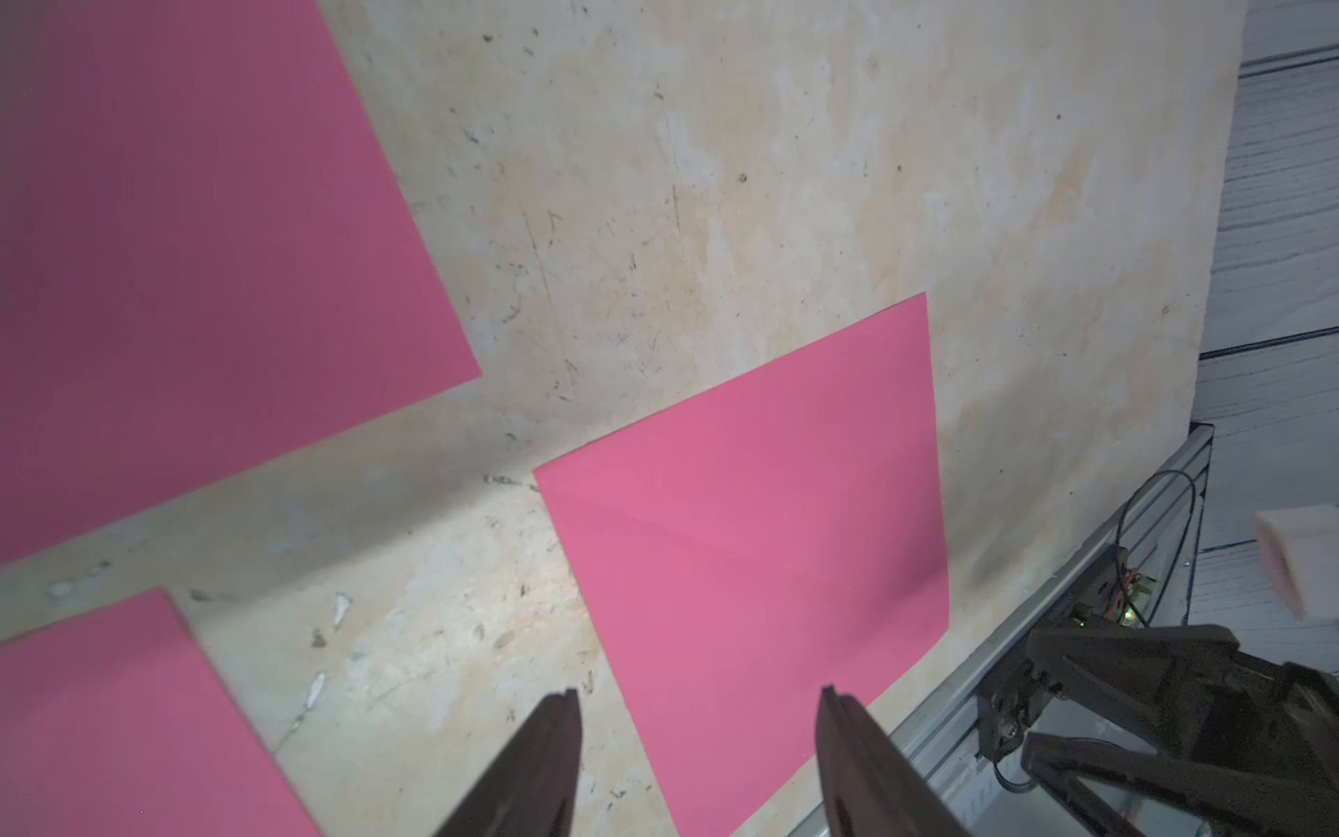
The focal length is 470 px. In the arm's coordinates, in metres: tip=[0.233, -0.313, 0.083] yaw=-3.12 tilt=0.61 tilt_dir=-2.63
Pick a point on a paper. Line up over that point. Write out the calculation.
Paper: pixel (750, 518)
Going straight down, the gripper lands at: (570, 566)
Error right in the image ≈ 0.074 m
Error up in the image ≈ 0.001 m
Image right, in the arm's axes = (cos(yaw), sin(yaw)) = (cos(-3.12), sin(-3.12)) = (-1.000, -0.022)
Image up, in the arm's axes = (-sin(yaw), cos(yaw)) = (0.022, -1.000)
Move = error right × image right + error up × image up = 0.074 × (-1.000, -0.022) + 0.001 × (0.022, -1.000) = (-0.074, -0.003) m
Target = tip + move = (0.233, -0.313) + (-0.074, -0.003) = (0.159, -0.316) m
Length of the move = √((-0.074)² + (-0.003)²) = 0.074 m
Lined up before the move (within 0.02 m)? 0.074 ≥ 0.02, so no
